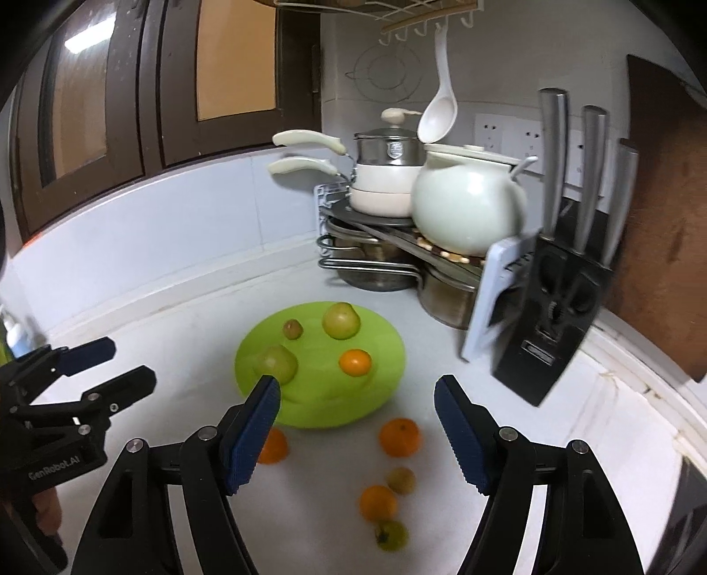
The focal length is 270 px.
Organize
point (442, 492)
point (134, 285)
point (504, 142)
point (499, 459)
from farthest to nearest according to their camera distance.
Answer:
point (134, 285)
point (504, 142)
point (442, 492)
point (499, 459)

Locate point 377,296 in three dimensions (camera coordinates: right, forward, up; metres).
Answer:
(0.034, 0.482, 0.014)

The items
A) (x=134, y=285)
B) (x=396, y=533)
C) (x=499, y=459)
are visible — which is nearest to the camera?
(x=499, y=459)

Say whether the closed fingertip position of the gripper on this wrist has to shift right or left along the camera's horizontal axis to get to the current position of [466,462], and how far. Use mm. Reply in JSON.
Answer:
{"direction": "right", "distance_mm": 34}

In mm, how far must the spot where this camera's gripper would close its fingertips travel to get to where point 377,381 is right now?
188

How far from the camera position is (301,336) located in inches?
15.26

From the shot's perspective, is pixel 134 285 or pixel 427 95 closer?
pixel 427 95

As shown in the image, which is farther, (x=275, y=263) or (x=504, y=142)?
(x=275, y=263)

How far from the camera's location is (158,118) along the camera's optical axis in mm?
323

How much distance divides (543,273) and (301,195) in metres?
0.471

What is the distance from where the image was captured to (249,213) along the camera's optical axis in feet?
1.595

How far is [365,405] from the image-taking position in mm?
278

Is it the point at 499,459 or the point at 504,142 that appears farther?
the point at 504,142

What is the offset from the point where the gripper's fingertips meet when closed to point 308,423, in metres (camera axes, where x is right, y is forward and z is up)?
(-0.052, 0.129, -0.085)

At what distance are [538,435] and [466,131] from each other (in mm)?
500

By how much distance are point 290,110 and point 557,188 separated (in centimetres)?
54.4

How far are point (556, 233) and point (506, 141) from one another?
0.271 metres

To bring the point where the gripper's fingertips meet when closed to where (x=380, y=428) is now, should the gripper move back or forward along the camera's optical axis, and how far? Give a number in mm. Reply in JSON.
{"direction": "forward", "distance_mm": 142}

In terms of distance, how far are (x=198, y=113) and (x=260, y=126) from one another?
0.141 meters

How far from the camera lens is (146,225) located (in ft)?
1.224

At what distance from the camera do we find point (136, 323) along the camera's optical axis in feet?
1.353

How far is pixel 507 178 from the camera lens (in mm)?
247

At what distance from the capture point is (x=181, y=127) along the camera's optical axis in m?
0.363

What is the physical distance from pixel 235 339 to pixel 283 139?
0.340 meters

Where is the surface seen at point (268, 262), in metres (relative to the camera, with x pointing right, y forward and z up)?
(-0.187, 0.545, 0.088)

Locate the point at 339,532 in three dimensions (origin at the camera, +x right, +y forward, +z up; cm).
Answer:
(-1.6, 17.6, -20.0)

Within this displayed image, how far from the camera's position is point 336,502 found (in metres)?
0.202
